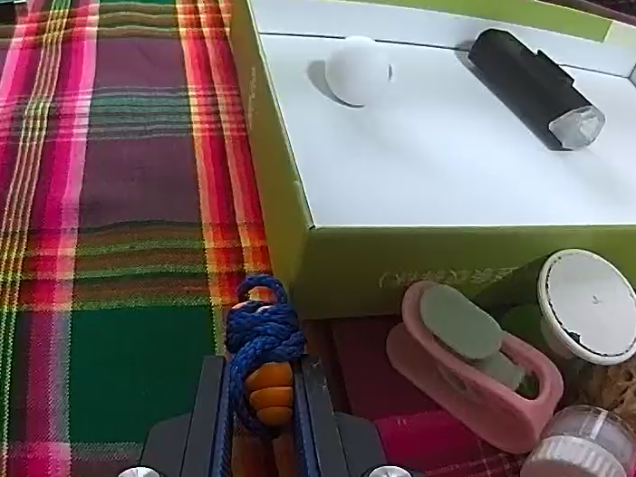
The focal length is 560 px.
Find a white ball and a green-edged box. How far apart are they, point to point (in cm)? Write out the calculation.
White ball: at (357, 71), depth ≈ 19.5 cm
Green-edged box: at (432, 181), depth ≈ 18.7 cm
Offset in the image plane ≈ 4.8 cm
Depth offset = 19.5 - 18.7 = 0.8 cm
Straight-line distance = √(offset in the image plane² + depth offset²) = √(4.8² + 0.8²) = 4.9 cm
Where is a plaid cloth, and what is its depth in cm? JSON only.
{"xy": [24, 250], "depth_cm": 15.0}
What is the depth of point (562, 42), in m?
0.249
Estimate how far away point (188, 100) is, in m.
0.200
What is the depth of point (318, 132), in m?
0.196
